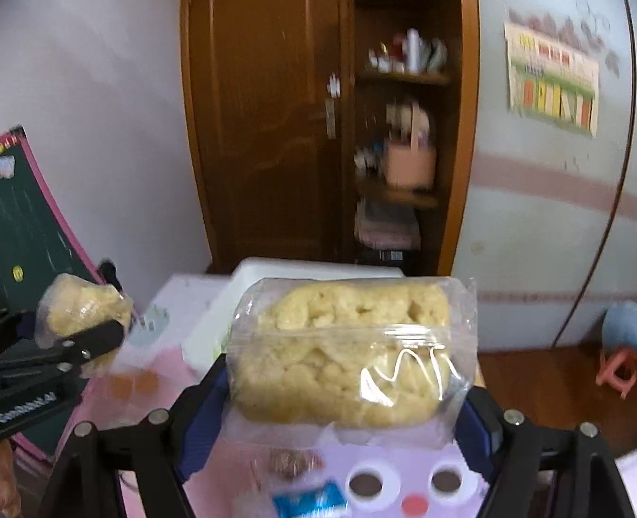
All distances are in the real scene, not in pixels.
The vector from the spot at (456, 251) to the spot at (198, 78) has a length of 1.54 m.
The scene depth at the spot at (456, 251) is 0.94 m.
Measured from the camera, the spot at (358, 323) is 0.10 m away.
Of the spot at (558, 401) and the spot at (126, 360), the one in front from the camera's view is the spot at (126, 360).
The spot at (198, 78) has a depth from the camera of 1.27 m.
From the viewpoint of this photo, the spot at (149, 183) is 1.17 m away.
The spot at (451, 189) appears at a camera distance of 0.82 m.
